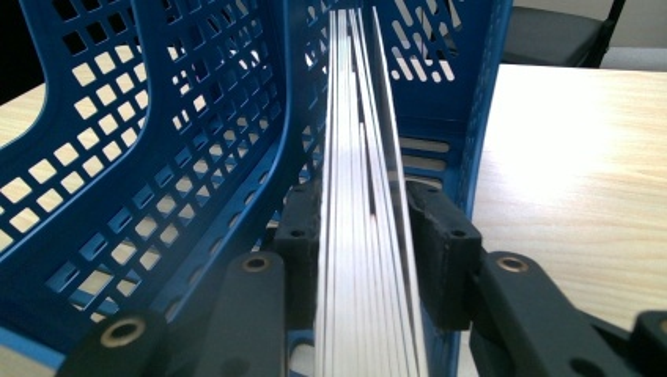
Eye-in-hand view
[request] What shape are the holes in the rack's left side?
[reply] They are roughly four-sided, like slanted squares with rounded corners.
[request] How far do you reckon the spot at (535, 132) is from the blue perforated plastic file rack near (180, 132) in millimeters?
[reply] about 283mm
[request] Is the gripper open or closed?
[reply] The gripper is partly open, with its fingers on either side of the thin white sheets.
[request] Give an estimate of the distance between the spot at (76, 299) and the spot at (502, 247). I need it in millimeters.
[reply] about 271mm
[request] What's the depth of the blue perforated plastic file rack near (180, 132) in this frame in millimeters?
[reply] about 204mm
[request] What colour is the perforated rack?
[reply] Dark blue
